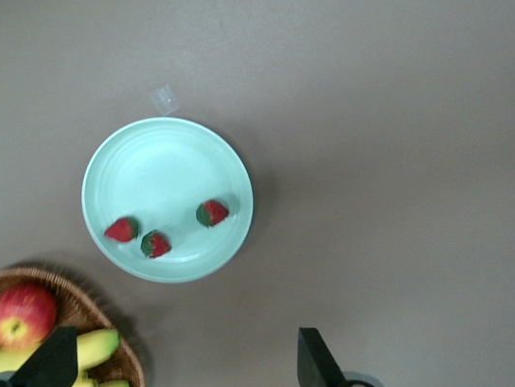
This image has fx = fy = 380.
Question: Not the length, the width: how wide is the mint-green plate, in millimetres? Use a full sentence.
Answer: For the mint-green plate, the width is 197 mm.

Question: Depth of the red apple from the viewer, in millimetres? Use a full sentence.
Answer: The estimated depth of the red apple from the camera is 429 mm.

